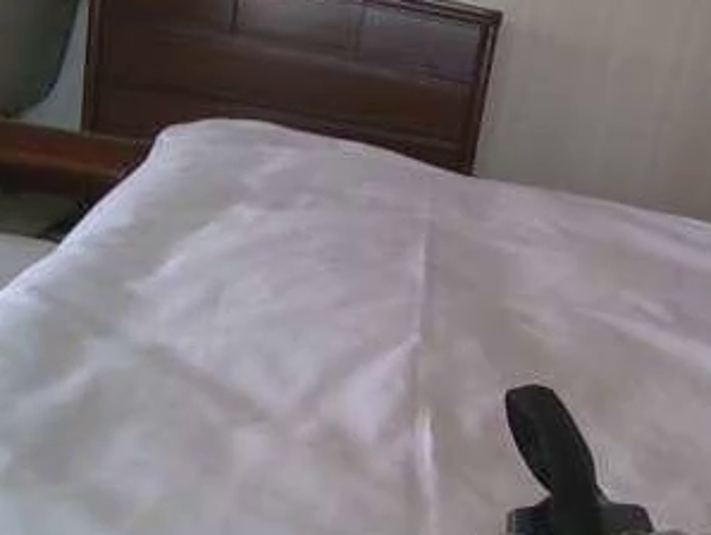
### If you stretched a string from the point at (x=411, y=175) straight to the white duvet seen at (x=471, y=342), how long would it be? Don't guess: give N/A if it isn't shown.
0.63 m

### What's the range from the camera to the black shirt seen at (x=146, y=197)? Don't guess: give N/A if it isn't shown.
N/A

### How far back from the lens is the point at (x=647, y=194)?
3.38 m

